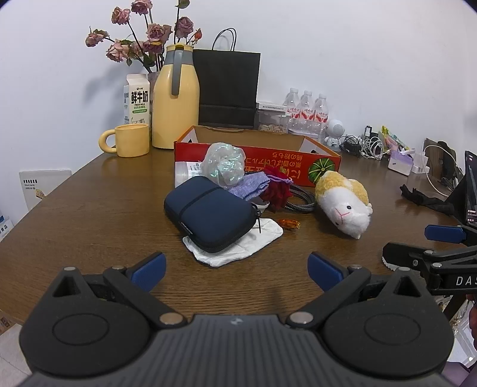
Which side of the yellow mug, left or right from the camera's view, is farther from the navy pouch for a hand to reach in? Format: JSON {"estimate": "left"}
If a cursor moved straight across the picture from right to left, would it pass the yellow mug before the navy pouch? Format: JSON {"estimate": "no"}
